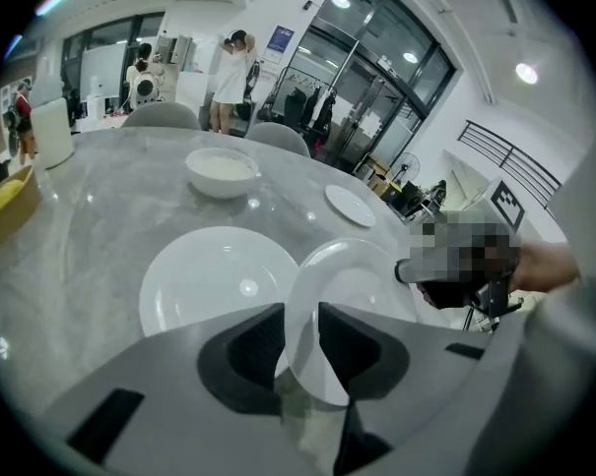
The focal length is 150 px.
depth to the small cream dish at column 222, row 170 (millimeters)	193
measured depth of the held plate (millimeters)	134
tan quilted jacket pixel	No tan quilted jacket in view
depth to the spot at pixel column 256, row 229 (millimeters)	195
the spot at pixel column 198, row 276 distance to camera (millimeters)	121
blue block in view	No
